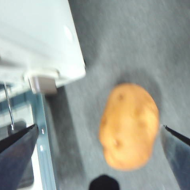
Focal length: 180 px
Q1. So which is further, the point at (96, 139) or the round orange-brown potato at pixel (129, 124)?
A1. The point at (96, 139)

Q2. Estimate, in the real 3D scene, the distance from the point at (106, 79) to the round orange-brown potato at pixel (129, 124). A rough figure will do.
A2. 0.09 m

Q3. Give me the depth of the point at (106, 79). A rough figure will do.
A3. 0.25 m

